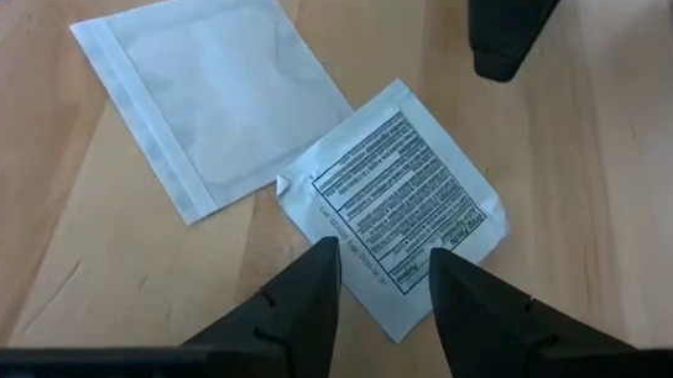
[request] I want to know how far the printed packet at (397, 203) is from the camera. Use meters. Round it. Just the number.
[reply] 0.12
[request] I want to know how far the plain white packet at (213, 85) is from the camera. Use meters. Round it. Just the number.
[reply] 0.12
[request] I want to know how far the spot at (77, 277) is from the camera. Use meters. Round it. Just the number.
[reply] 0.09
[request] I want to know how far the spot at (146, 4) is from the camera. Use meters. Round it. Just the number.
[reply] 0.12
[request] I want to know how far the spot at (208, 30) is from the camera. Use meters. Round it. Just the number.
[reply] 0.12
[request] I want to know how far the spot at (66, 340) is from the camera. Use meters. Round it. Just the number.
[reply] 0.09
